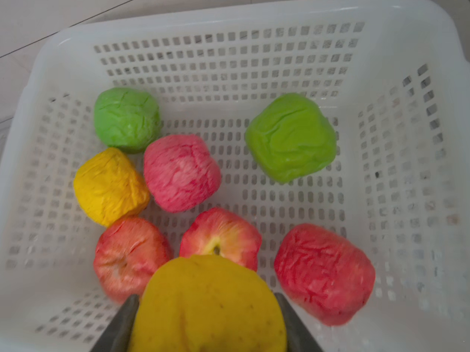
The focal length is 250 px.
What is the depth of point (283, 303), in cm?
7.9
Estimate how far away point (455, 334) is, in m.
0.16
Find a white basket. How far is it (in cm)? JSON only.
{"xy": [407, 192], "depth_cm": 20.0}
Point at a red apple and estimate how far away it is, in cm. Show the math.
Location: (220, 234)
Edge pixels: (187, 229), (261, 244)
Size in pixels = √((261 − 187)² + (244 − 229)²) = 76 px
Real size ≈ 6.3 cm
Depth = focal length × real size / size in pixels = 250 × 6.3 / 76 = 20.7 cm
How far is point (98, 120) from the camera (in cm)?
26.5
